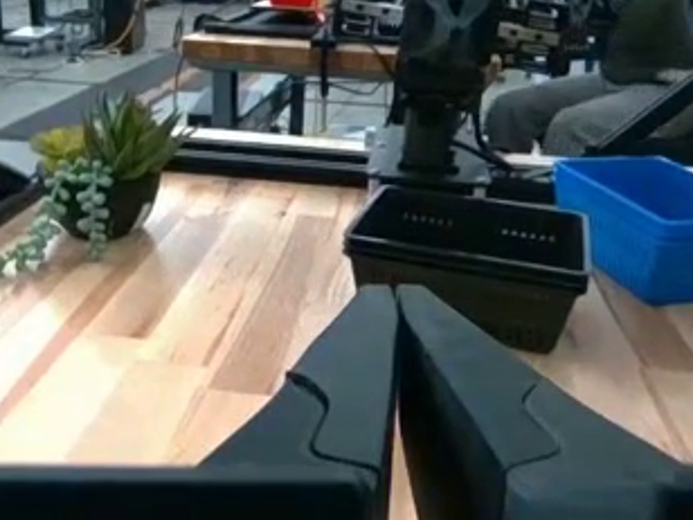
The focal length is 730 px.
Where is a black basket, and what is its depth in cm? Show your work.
Pixel: (516, 271)
Edge pixels: (346, 246), (585, 286)
Apparent size = √((585 - 346)² + (286 - 246)²) = 242 px
Physical size ≈ 15.1 cm
Depth = focal length × physical size / apparent size = 730 × 15.1 / 242 = 45.5 cm
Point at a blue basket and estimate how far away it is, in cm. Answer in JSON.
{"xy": [685, 235], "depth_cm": 51.4}
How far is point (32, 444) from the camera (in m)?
0.351
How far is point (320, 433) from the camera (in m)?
0.062
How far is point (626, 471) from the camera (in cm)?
5.5
